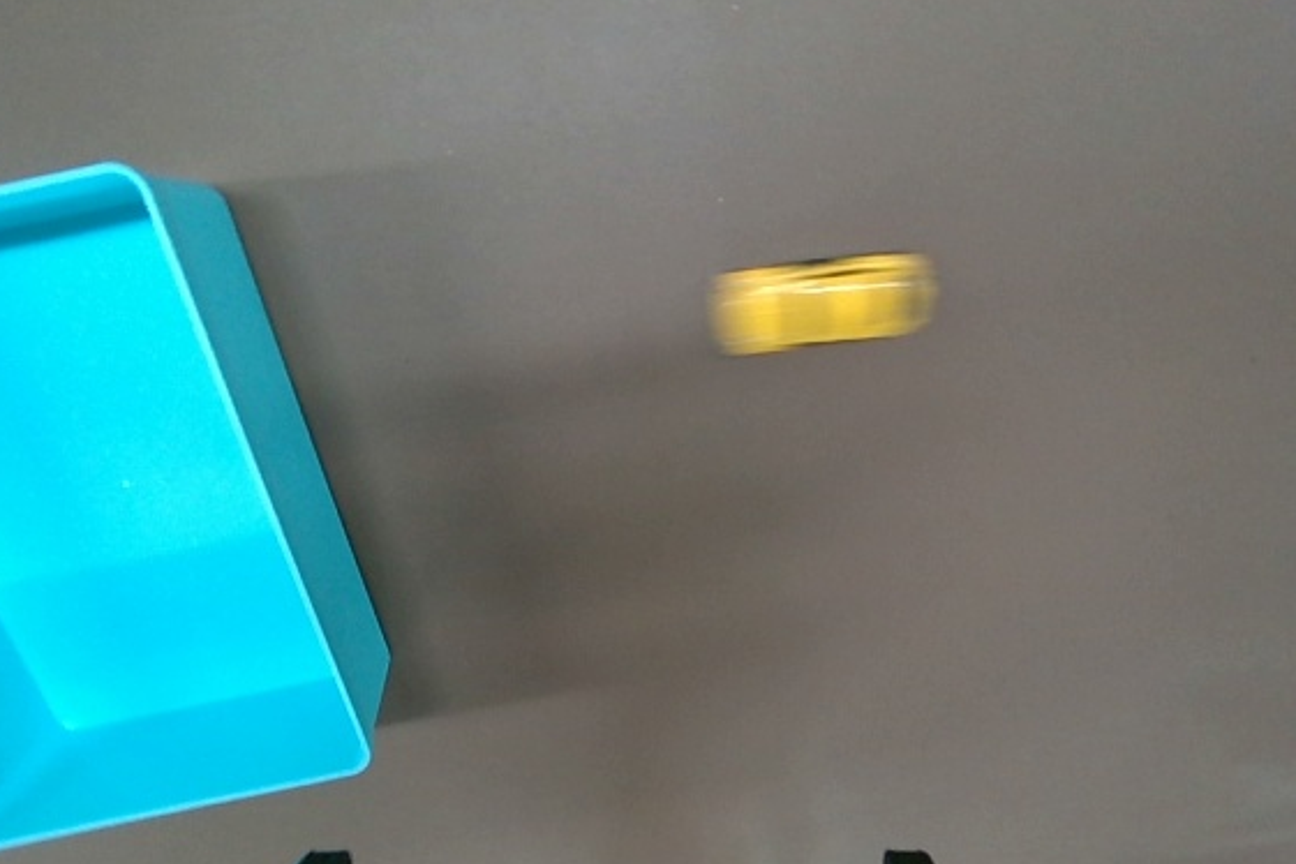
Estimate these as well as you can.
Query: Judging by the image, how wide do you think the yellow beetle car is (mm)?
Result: Maybe 47 mm.
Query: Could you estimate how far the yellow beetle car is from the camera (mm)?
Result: Roughly 516 mm from the viewpoint.
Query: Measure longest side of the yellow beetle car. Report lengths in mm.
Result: Around 132 mm, longest side.
